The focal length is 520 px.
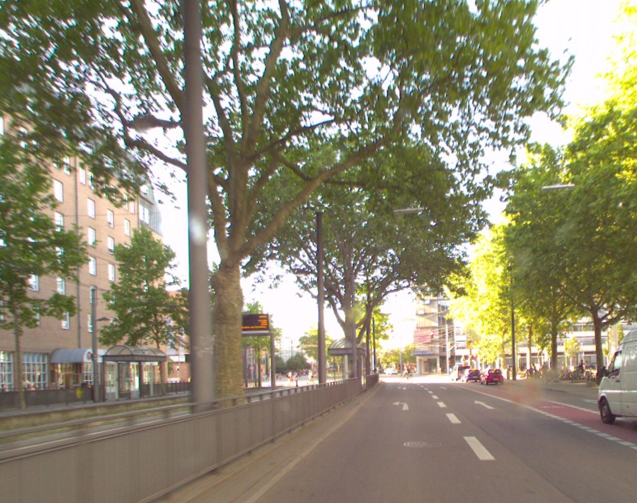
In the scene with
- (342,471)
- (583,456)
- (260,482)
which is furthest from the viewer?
(583,456)

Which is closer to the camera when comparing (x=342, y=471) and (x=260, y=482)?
(x=260, y=482)

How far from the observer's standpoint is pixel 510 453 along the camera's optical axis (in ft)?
27.0

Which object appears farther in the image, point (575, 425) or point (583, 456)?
point (575, 425)

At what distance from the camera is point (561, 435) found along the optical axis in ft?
34.6

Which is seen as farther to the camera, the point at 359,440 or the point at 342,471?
the point at 359,440

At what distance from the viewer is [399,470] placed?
282 inches

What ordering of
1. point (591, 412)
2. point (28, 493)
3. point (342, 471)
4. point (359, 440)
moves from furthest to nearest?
point (591, 412) → point (359, 440) → point (342, 471) → point (28, 493)

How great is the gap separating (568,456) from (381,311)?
50598mm

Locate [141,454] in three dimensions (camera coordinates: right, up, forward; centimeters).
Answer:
(-163, -186, 484)

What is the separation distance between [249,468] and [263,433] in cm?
138

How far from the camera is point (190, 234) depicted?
7493 millimetres

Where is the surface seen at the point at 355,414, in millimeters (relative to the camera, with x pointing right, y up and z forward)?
(1263, -5464, 17130)

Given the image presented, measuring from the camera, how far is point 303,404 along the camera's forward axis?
1220cm

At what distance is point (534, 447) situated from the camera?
8.90 metres

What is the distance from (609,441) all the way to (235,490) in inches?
310

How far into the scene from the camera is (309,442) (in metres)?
9.97

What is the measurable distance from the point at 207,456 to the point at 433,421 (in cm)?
956

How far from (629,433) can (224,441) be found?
920cm

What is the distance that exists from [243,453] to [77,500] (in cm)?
438

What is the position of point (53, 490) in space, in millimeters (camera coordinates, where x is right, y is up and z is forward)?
(-1812, -1628, 3623)

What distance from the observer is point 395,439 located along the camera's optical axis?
412 inches

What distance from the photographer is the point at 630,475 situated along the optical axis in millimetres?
6224
